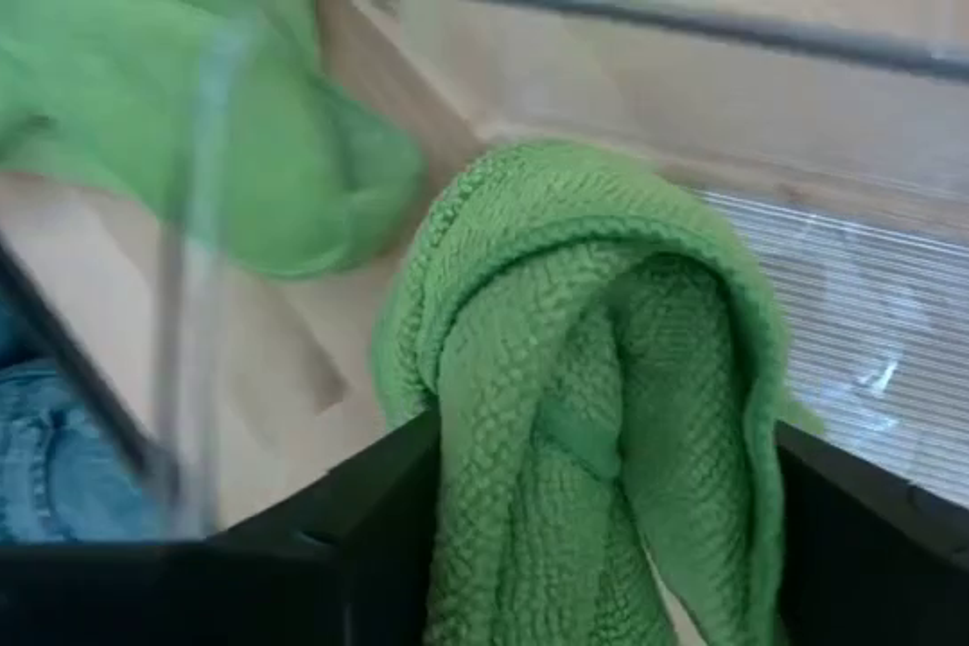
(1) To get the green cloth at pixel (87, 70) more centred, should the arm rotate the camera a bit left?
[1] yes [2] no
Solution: 1
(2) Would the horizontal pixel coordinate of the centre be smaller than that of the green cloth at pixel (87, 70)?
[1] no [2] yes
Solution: 1
